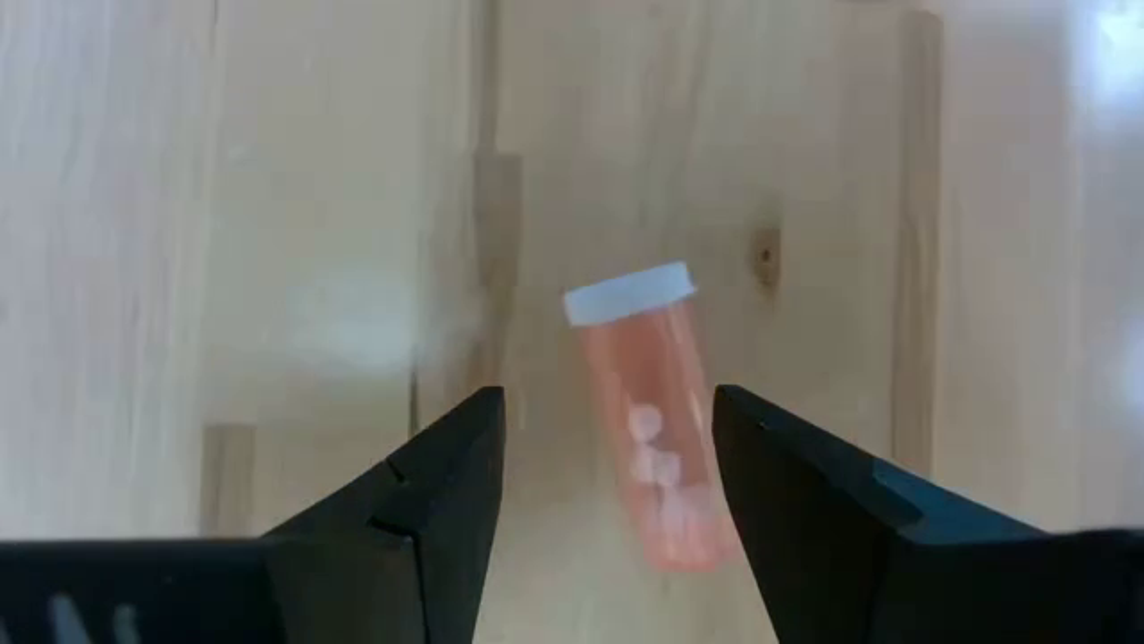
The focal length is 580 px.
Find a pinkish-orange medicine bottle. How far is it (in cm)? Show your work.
Position in the image: (630, 312)
Endpoints: (623, 276), (706, 568)
Span in pixels = √((706 − 623)² + (568 − 276)²) = 304 px
True span ≈ 7.2 cm
Depth = focal length × true span / span in pixels = 580 × 7.2 / 304 = 13.7 cm
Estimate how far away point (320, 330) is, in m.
0.125
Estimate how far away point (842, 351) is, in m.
0.143
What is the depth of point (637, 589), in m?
0.135
